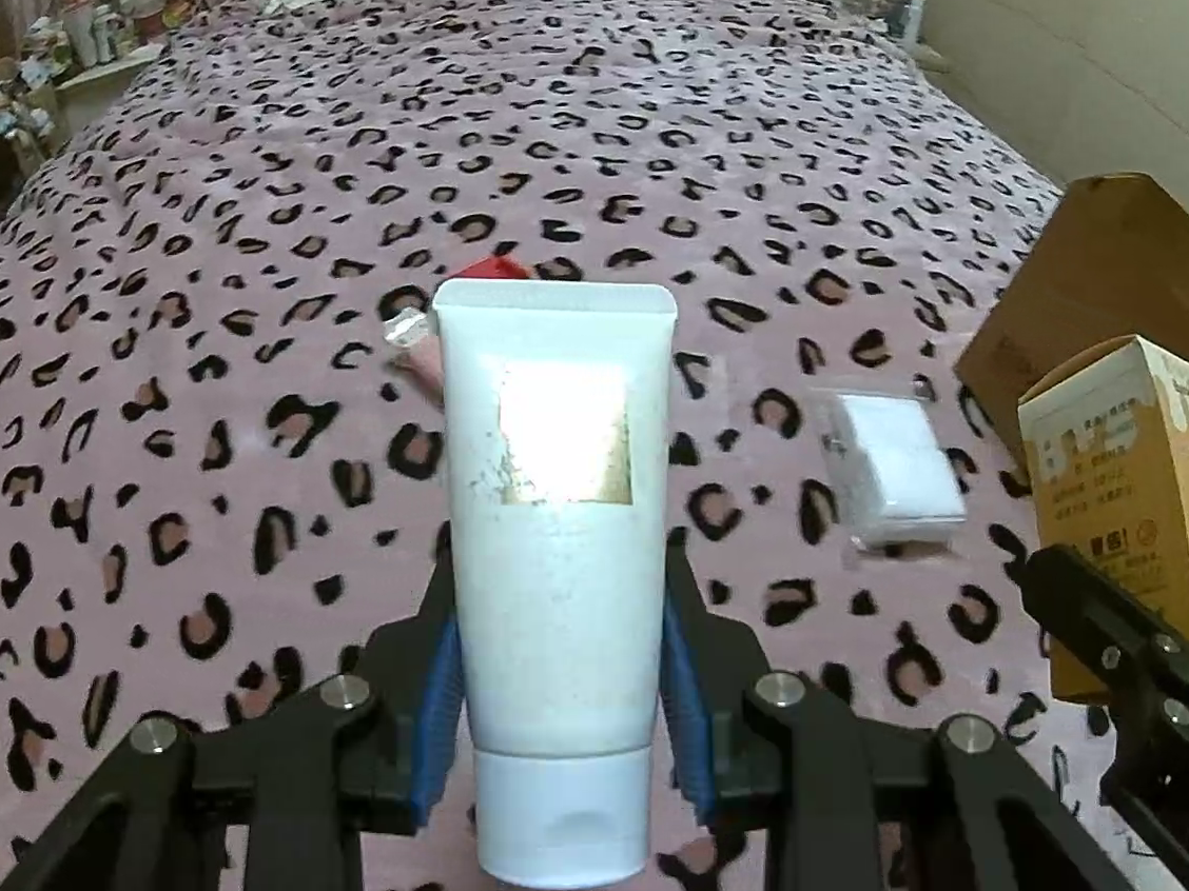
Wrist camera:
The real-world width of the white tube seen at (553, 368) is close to 32 mm.
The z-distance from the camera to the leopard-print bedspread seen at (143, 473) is 329 mm.
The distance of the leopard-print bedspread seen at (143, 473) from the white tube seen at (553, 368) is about 341 mm.
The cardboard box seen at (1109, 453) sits 110 mm from the camera.
